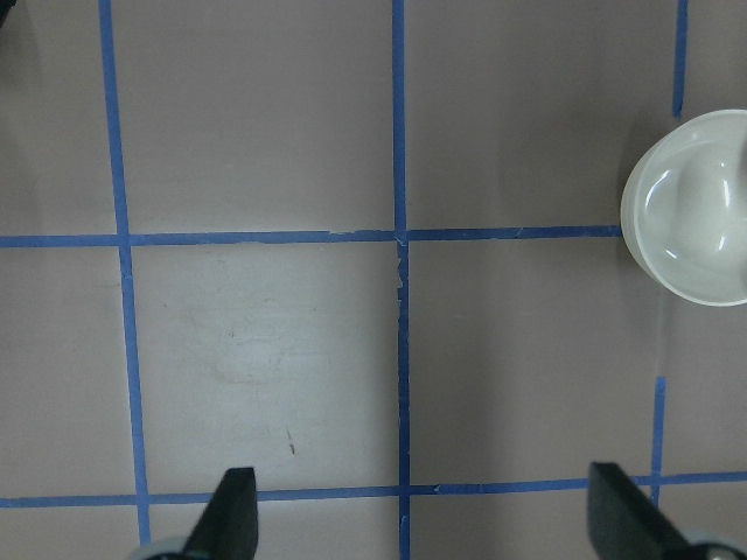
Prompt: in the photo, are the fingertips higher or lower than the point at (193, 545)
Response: In the photo, the fingertips appear higher than the point at (193, 545).

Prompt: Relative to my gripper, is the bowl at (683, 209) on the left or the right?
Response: Relative to my fingers, the bowl is on my right.

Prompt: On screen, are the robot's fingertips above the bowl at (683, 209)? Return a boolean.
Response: False.

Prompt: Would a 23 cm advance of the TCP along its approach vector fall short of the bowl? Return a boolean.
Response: True

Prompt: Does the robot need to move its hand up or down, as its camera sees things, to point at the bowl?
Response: Pointing the TCP at the bowl means moving it in the image up.

